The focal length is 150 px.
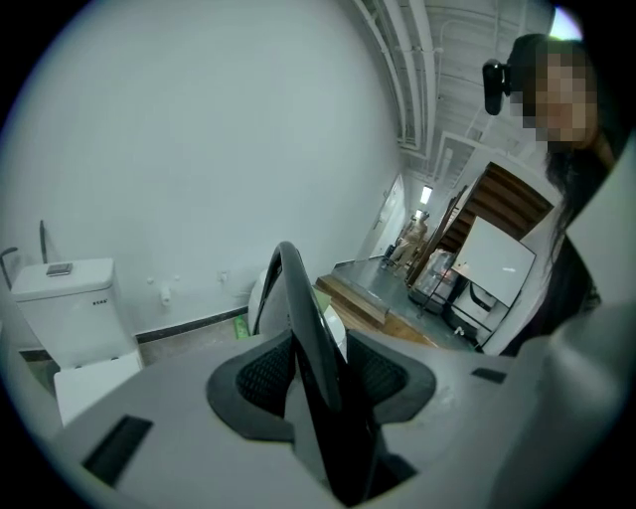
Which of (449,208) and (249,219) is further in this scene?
(449,208)

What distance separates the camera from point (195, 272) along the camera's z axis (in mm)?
707

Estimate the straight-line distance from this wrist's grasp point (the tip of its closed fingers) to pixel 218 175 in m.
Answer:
0.82

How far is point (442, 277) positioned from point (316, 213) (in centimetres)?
210.8

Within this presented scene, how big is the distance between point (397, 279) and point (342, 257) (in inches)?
77.50

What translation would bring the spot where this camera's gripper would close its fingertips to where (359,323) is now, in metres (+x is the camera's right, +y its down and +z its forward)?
(0.432, 0.709, 1.508)

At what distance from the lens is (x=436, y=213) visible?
13.345 ft

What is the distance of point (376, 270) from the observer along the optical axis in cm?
340.0

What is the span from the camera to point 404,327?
1630mm

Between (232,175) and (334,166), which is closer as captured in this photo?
(232,175)

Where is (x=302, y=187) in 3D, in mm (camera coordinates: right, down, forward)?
(-135, -517, 1048)

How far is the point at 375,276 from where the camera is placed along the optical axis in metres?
2.98

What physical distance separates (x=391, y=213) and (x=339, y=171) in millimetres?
2728

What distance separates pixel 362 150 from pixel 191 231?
5.412ft

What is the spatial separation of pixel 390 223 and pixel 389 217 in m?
0.47

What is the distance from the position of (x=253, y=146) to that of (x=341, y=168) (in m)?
0.87

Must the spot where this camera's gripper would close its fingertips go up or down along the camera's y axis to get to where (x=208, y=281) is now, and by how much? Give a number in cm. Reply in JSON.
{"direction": "down", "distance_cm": 9.9}

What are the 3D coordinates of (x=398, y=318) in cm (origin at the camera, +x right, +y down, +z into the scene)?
(97.5, 76.7, 168.2)

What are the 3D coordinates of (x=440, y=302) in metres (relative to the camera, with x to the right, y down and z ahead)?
(2.126, 0.808, 2.198)

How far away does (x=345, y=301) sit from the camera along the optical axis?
1840 mm

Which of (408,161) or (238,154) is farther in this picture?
(408,161)

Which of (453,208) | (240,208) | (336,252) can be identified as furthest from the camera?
(453,208)

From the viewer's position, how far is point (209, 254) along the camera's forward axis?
736mm

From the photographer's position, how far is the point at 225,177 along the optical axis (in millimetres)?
615

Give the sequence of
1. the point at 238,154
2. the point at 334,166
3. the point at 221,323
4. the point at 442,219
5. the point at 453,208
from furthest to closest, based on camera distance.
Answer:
the point at 442,219, the point at 453,208, the point at 334,166, the point at 221,323, the point at 238,154

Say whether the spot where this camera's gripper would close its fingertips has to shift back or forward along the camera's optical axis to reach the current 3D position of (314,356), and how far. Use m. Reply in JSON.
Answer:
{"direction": "back", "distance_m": 0.020}

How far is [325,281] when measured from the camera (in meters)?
2.02
